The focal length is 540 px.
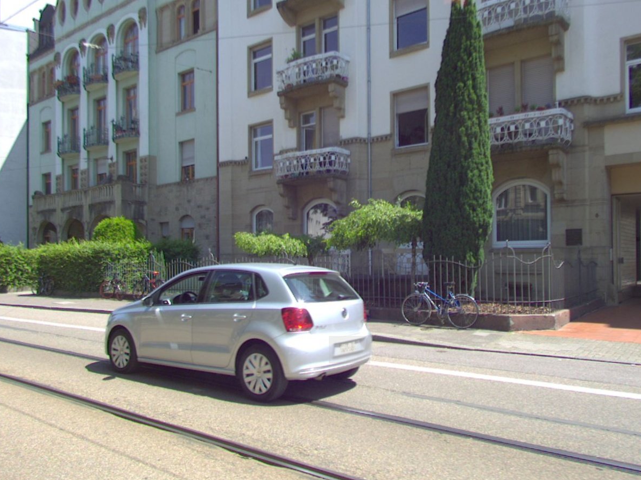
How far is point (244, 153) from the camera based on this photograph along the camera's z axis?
24.4 meters

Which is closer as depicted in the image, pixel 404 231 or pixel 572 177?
pixel 404 231

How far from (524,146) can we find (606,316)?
18.1ft

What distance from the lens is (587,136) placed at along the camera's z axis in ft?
50.2

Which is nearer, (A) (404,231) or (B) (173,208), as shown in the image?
(A) (404,231)

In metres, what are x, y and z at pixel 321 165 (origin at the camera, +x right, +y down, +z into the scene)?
(0.02, -2.74, 20.26)

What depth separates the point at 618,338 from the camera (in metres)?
9.88

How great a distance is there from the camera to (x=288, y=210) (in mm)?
21654

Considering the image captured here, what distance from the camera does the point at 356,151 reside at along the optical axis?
2012cm

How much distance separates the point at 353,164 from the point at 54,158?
79.1 ft

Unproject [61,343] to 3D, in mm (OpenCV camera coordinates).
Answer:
(-4853, 1888, 9955)

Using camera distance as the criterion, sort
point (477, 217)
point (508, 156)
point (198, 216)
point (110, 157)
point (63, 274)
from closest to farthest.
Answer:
point (477, 217)
point (508, 156)
point (63, 274)
point (198, 216)
point (110, 157)

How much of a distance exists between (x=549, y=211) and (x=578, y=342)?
7181 mm

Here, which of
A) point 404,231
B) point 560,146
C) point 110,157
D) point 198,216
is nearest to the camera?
point 404,231

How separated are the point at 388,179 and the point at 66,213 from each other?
1944cm

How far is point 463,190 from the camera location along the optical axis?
12.0 metres

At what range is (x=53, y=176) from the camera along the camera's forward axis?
115 ft

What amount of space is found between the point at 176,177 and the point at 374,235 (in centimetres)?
1623

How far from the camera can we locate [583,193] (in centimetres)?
1530

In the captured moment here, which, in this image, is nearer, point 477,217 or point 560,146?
point 477,217

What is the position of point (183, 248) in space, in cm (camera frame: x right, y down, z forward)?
(-594, 37, 2310)

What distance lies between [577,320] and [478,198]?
139 inches

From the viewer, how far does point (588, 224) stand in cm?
1525
